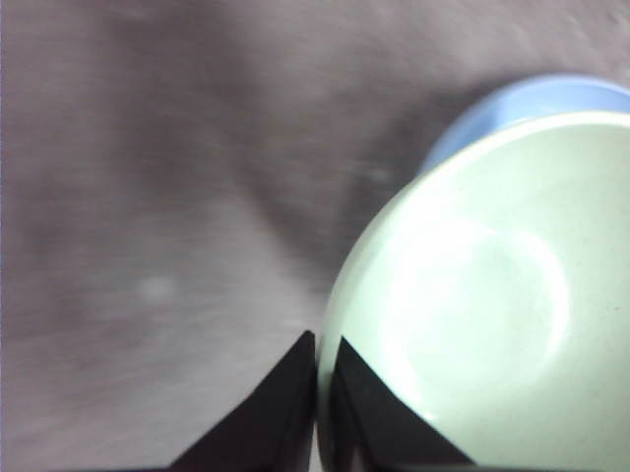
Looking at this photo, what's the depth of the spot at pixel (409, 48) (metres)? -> Roughly 0.248 m
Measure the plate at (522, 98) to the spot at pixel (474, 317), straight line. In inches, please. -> Roughly 6.0 in
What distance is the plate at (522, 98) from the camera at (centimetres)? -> Roughly 23.9 cm
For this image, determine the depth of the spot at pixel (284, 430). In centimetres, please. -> Roughly 7.6 cm
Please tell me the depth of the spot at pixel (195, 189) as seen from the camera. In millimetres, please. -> Roughly 223 mm
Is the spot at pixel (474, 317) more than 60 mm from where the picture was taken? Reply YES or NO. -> YES
